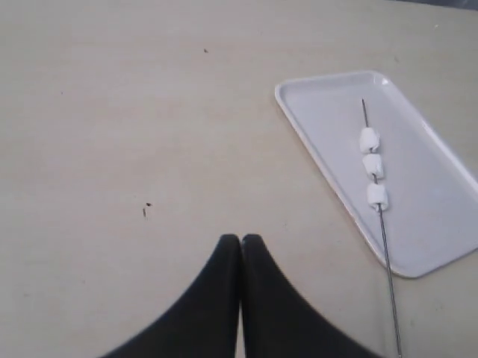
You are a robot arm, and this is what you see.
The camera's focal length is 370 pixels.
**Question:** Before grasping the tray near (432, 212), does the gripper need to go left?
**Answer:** no

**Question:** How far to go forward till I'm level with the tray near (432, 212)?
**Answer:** Approx. 10.0 in.

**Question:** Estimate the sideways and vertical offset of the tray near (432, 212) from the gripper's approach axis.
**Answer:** 8.2 in right, 4.7 in down.

